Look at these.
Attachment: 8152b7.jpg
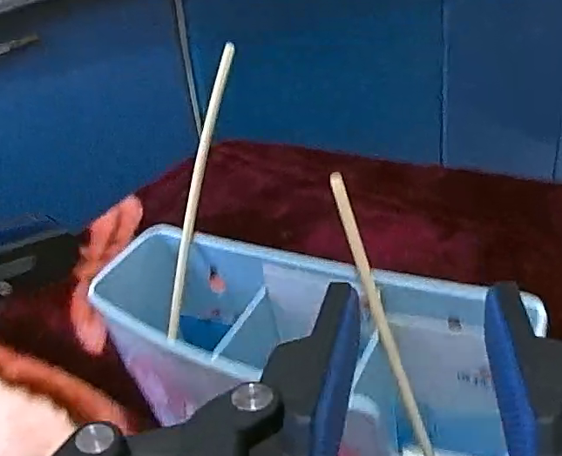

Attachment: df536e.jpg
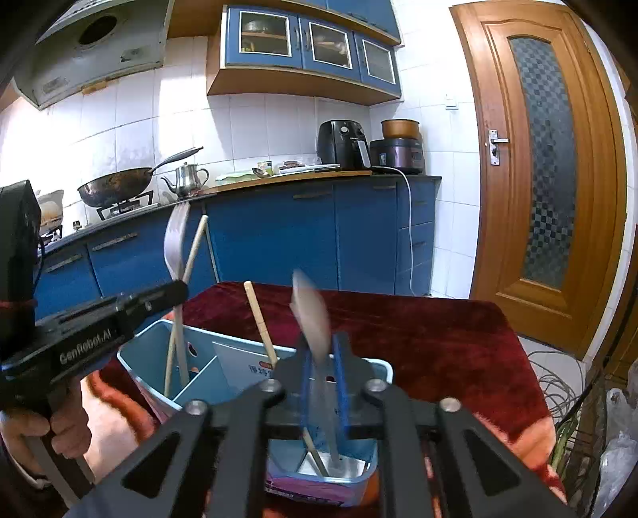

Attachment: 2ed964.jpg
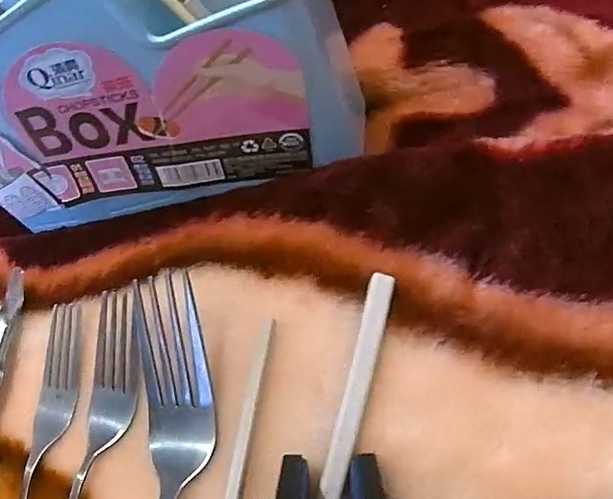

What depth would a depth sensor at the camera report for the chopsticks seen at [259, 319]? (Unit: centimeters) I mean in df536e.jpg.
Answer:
14.1
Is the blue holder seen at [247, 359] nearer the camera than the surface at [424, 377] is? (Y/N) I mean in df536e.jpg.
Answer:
Y.
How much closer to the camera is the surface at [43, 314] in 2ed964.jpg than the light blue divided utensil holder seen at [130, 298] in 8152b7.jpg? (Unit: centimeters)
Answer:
7.5
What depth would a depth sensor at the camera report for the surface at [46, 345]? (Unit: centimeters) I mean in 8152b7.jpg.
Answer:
36.6
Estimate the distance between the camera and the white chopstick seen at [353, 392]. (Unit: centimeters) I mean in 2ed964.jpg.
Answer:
12.5
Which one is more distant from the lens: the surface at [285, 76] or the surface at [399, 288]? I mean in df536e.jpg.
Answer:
surface at [399, 288]
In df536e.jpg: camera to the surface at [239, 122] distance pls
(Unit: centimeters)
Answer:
101.7
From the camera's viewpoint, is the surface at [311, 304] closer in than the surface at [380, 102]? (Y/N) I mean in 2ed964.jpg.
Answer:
Y.
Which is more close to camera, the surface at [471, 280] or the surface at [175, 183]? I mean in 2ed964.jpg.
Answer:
surface at [471, 280]
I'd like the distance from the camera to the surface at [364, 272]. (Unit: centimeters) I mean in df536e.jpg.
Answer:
109.0
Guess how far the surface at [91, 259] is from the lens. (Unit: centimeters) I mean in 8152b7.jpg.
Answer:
43.9
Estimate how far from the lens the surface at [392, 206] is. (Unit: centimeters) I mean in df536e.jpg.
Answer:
107.5
